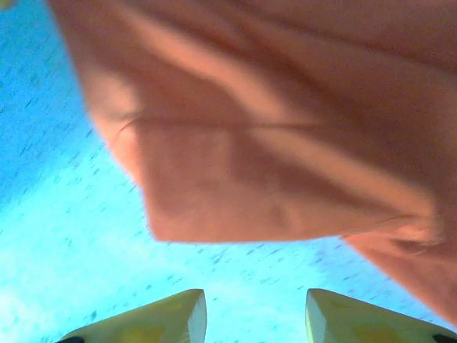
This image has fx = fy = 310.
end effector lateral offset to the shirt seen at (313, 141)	Right 2.9 cm.
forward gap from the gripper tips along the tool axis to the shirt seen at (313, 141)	7.9 cm.
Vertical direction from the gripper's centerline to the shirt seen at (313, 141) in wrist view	Up.
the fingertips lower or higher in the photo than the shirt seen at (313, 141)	Lower.
